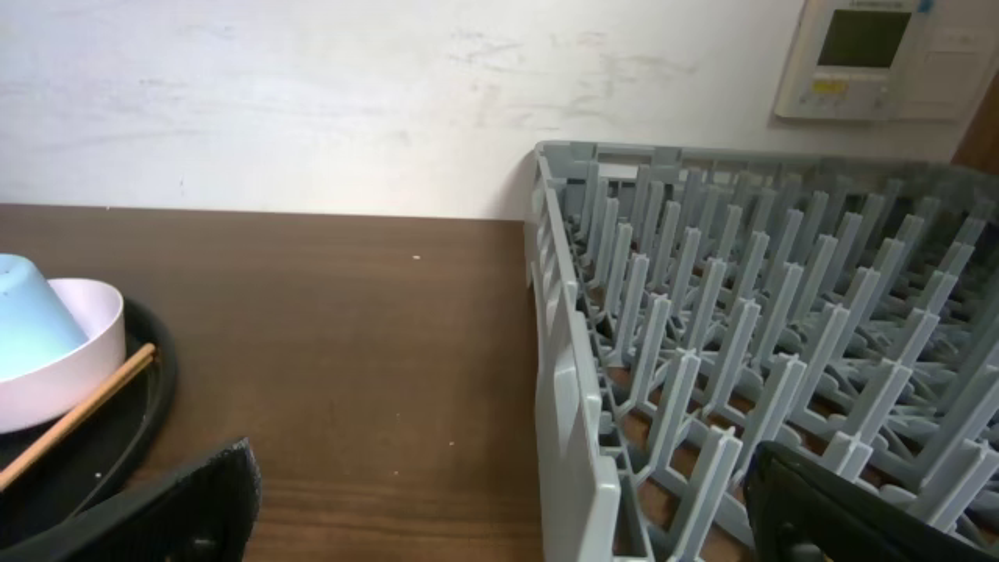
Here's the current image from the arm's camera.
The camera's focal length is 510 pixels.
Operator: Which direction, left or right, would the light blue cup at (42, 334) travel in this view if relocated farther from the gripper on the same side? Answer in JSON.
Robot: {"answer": "left"}
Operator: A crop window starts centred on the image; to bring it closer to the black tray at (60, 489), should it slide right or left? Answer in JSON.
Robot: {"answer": "left"}
